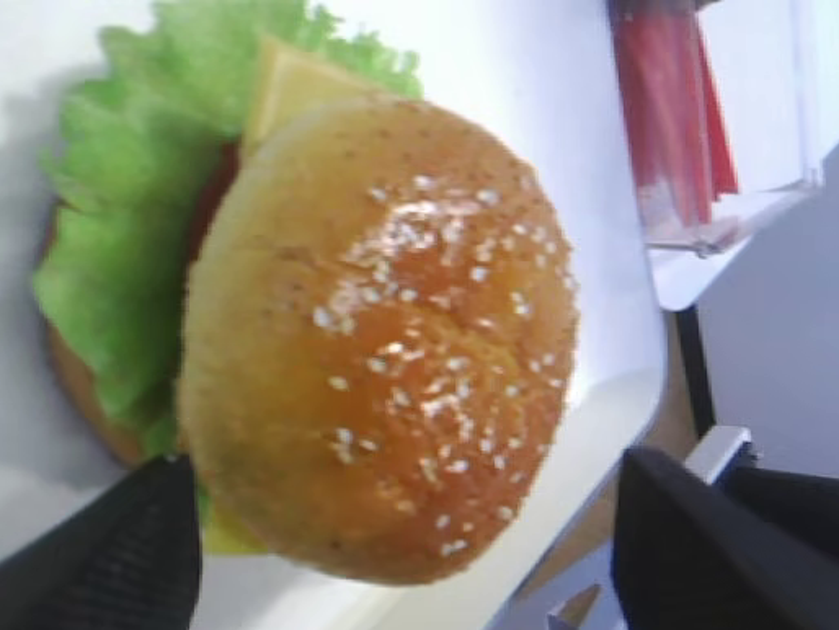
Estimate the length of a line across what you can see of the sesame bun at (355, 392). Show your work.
Physical size ~ 7.5 cm
Edge pixels: (290, 557), (464, 121)
Apparent size = sqrt((464 - 290)**2 + (557 - 121)**2) = 469 px
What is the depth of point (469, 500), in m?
0.124
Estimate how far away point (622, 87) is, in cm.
29.9
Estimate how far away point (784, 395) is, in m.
1.931
